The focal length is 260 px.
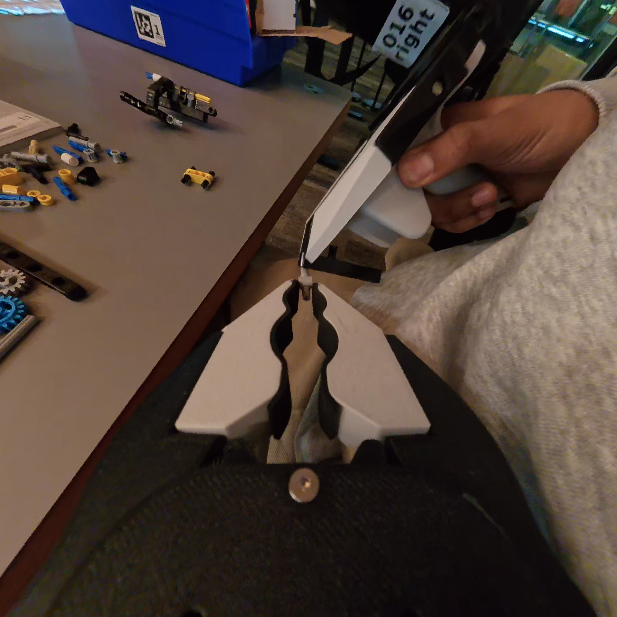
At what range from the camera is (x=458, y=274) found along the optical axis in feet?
0.47

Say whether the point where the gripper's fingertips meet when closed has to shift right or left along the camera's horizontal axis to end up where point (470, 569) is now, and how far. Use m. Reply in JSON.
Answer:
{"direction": "right", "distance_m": 0.025}

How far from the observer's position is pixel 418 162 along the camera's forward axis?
0.14 m

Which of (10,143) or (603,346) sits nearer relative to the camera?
(603,346)

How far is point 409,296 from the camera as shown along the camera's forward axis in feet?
0.56

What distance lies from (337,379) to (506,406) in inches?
2.79

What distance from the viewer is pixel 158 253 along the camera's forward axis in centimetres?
18.0

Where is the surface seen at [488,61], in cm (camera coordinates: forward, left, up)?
(16.2, -11.3, 15.5)

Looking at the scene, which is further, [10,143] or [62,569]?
[10,143]

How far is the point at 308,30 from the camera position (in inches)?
14.65

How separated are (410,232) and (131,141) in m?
0.27

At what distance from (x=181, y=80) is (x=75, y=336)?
38.5cm

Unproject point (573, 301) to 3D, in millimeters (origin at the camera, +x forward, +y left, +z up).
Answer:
(85, -87, 2)

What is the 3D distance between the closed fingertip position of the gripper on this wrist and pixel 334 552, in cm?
12.3

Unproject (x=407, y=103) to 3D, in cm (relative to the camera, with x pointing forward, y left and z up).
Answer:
(12.1, -4.6, 9.6)

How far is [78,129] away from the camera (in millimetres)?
238

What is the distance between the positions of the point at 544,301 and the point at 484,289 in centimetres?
2.7

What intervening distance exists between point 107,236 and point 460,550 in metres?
0.23

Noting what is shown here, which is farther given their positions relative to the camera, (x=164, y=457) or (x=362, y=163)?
(x=362, y=163)

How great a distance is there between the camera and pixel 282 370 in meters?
0.08

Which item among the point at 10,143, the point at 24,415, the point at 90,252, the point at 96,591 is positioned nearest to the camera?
the point at 96,591

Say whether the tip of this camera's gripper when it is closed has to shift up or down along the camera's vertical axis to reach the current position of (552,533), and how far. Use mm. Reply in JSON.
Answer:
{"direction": "down", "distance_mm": 80}

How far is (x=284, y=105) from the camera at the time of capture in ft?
1.24

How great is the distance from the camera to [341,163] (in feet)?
5.96

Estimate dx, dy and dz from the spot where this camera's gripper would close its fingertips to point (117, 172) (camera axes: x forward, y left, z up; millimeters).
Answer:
(65, 161, 100)

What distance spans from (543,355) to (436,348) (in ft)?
0.13

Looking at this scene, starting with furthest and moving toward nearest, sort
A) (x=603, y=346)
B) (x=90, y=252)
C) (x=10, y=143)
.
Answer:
1. (x=10, y=143)
2. (x=90, y=252)
3. (x=603, y=346)
